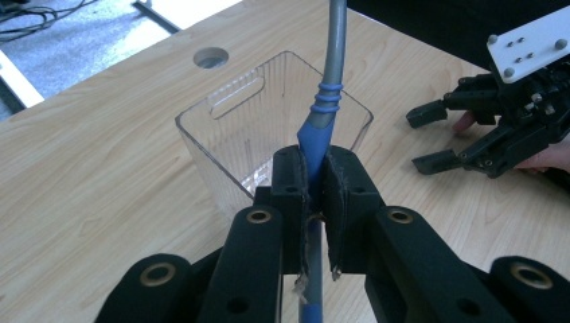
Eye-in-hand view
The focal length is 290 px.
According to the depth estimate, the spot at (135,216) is 27cm from the camera.
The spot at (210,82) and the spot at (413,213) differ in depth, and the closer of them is the spot at (413,213).
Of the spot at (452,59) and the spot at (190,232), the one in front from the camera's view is the spot at (190,232).
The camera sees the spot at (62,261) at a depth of 24cm.
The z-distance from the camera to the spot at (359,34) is 46cm.
